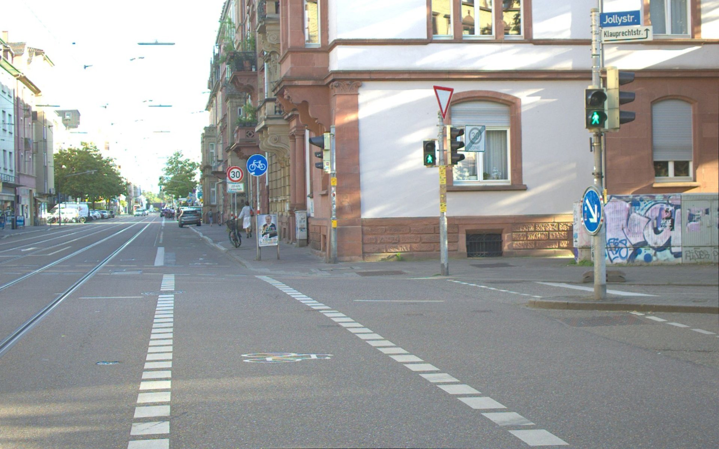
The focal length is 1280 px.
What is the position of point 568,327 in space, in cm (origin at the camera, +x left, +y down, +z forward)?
(-253, 127, 1535)

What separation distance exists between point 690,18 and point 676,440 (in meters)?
28.2

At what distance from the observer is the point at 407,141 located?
33.1 meters

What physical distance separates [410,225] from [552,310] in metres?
15.7

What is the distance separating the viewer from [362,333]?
1482 centimetres

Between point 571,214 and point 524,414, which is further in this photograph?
point 571,214

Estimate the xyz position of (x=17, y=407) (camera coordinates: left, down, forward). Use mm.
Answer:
(2534, 1391, 9563)

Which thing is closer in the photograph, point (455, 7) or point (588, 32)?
point (588, 32)

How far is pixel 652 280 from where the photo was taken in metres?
25.9

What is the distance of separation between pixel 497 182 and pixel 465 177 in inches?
33.4

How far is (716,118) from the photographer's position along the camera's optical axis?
112 ft

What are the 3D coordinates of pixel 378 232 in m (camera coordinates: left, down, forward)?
(-0.55, 0.33, 32.97)

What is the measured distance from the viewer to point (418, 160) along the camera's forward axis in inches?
1307

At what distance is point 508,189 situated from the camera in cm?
3344

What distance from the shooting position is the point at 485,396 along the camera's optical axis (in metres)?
9.96

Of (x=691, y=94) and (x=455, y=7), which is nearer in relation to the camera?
(x=691, y=94)

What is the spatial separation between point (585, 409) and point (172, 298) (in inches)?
485

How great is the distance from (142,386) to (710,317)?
8.44m

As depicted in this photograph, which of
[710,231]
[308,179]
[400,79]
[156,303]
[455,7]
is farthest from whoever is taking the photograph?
[308,179]

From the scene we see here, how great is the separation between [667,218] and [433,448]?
2261 cm

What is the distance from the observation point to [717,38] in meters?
34.0

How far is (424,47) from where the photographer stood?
33.2 m

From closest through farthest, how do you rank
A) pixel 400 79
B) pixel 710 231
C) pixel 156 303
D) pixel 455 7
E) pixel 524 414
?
pixel 524 414, pixel 156 303, pixel 710 231, pixel 400 79, pixel 455 7
